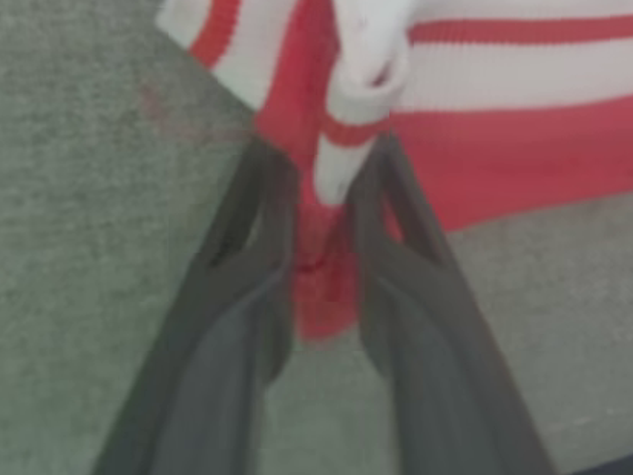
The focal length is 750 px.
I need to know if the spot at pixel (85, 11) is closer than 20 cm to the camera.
Yep
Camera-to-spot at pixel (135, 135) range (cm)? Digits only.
10.9
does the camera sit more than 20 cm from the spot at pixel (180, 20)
Nope
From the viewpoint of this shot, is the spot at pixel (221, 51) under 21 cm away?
Yep
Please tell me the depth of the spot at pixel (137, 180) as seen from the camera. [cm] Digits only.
11.1
